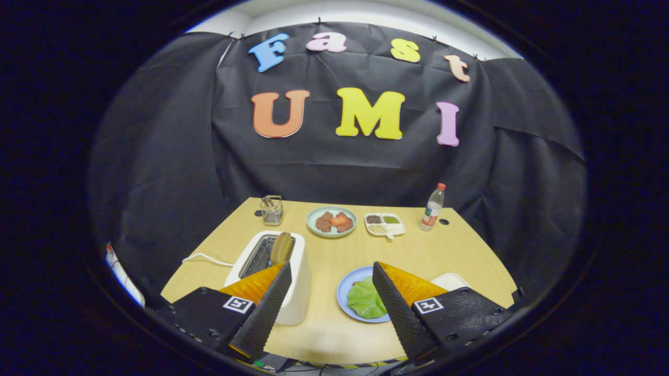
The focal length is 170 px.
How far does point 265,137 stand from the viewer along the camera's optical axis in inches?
32.19

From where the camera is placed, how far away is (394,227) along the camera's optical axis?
65.4cm

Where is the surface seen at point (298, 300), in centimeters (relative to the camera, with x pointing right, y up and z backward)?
(-7.7, -23.5, -24.9)

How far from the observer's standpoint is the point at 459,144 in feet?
2.665

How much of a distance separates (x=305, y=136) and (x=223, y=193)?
2.141 feet

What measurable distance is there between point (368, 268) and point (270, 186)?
74.4 centimetres

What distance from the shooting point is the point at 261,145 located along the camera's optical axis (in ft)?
2.729

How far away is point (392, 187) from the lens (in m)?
0.955

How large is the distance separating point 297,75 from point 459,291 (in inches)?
42.09

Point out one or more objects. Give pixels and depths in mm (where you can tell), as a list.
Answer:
- white toaster (298, 292): 247 mm
- wooden table (324, 260): 487 mm
- green leaf (366, 298): 320 mm
- red cap (441, 187): 569 mm
- glass holder (271, 210)
- light blue plate (343, 291): 360 mm

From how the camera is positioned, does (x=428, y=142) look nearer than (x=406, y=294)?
No

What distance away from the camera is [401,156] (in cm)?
88.3

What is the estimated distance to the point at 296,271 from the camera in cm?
25.8

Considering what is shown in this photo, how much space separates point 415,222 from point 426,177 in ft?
1.250

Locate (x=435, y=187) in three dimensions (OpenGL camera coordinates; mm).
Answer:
(612, 33, -948)

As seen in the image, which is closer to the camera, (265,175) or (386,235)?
(386,235)

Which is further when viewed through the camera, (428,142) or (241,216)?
(428,142)

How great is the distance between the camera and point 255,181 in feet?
2.978
